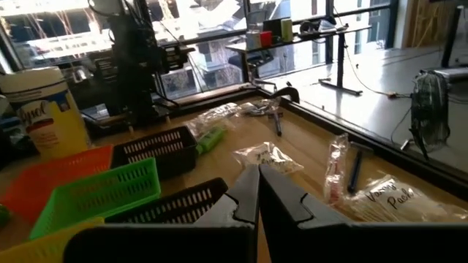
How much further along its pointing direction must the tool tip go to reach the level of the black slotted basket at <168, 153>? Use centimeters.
roughly 27.8 cm
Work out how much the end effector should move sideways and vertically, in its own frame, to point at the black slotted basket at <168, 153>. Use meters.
left 0.134 m, down 0.126 m
